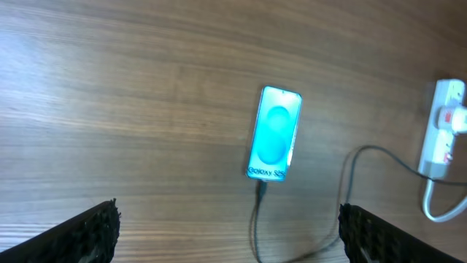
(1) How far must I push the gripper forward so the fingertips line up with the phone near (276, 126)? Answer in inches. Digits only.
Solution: 10.7
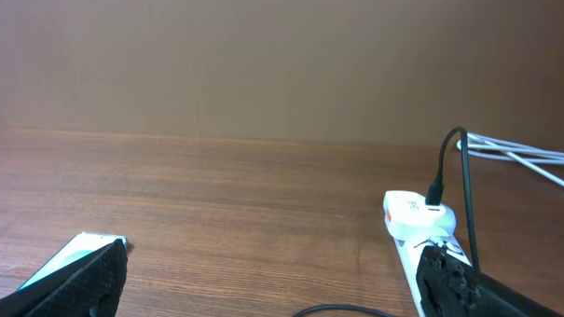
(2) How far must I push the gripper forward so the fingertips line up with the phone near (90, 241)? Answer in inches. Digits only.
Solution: 7.9
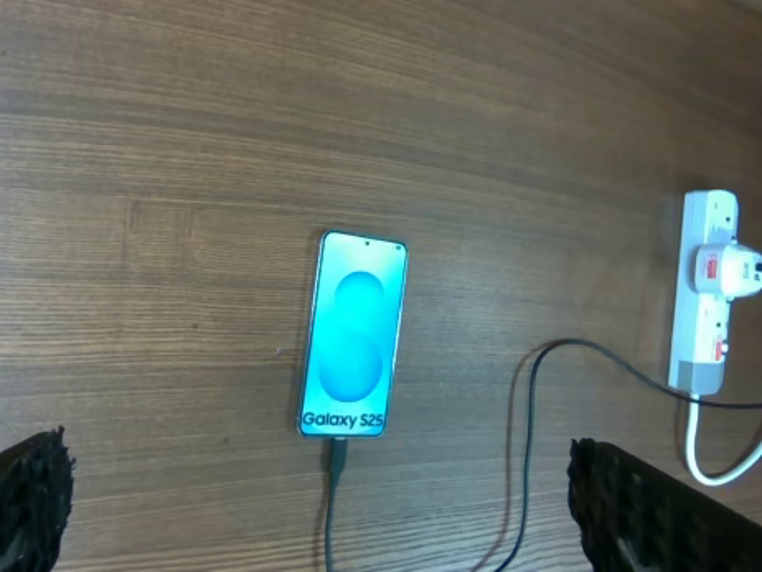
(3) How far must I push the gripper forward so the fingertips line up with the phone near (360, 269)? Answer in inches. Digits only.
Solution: 11.0
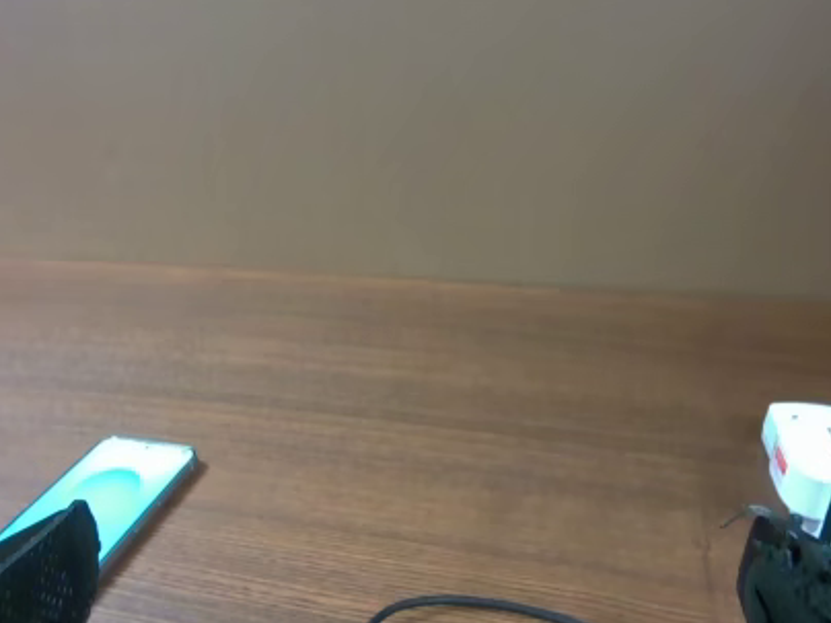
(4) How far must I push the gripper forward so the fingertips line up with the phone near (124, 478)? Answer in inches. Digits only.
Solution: 9.2
